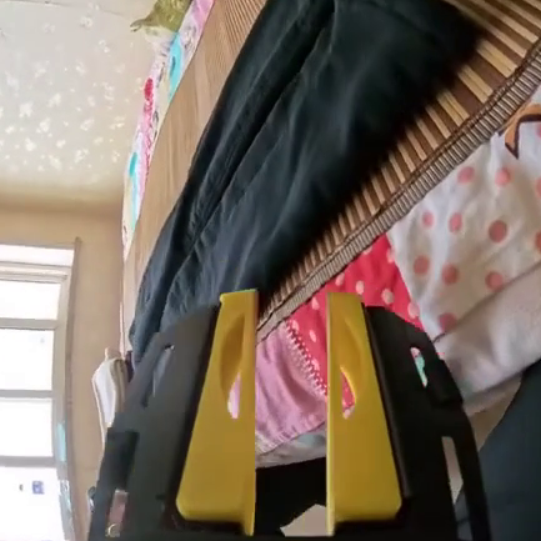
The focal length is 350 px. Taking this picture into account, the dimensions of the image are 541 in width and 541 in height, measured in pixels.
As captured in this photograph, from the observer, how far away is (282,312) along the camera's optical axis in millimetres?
282

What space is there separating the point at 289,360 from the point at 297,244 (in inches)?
3.65

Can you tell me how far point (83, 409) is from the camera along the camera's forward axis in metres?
1.704

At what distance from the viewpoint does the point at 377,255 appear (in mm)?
202

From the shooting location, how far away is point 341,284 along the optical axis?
228 mm

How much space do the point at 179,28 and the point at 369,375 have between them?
5.026 ft

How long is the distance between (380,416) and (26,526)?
2.260m

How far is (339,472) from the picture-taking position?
6.1 centimetres

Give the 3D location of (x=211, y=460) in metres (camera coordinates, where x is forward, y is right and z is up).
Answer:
(0.065, -0.013, -0.039)

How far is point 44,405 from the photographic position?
5.701ft

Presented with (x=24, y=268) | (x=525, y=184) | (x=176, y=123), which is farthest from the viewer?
(x=24, y=268)

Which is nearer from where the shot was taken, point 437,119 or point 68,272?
point 437,119

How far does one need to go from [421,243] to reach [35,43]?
199.6 centimetres

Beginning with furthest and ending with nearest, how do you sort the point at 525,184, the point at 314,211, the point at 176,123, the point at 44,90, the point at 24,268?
the point at 24,268, the point at 44,90, the point at 176,123, the point at 314,211, the point at 525,184

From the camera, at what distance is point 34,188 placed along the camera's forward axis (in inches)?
79.83

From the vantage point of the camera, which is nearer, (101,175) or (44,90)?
(44,90)

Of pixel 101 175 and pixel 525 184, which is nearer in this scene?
pixel 525 184

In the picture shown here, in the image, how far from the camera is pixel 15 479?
4.644 feet

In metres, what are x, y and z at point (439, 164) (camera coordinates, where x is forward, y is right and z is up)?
(0.168, 0.089, 0.058)

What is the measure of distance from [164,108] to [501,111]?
3.851 ft

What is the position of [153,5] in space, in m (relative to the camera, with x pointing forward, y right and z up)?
(1.302, -0.540, 1.219)

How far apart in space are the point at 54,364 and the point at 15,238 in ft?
2.952

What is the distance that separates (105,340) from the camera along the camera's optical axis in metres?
1.968
